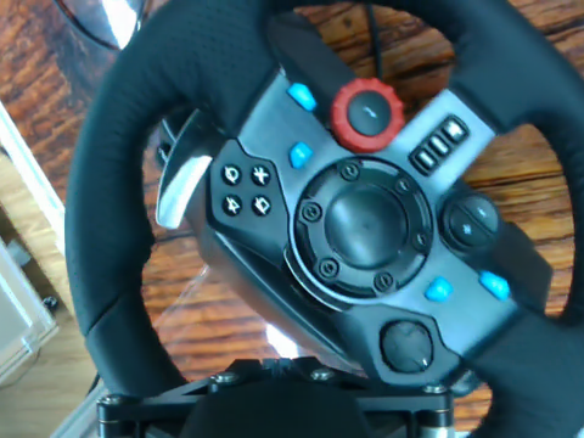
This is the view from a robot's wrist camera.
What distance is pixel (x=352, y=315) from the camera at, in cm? Close to 27.3 cm.
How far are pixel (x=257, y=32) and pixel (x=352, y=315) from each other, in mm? approx 144 mm
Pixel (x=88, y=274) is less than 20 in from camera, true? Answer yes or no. Yes.
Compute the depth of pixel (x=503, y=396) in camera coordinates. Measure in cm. It's roughly 27.4 cm from the lens.
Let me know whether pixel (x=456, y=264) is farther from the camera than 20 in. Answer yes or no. No.
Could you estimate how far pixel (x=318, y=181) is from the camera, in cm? 26.9 cm.
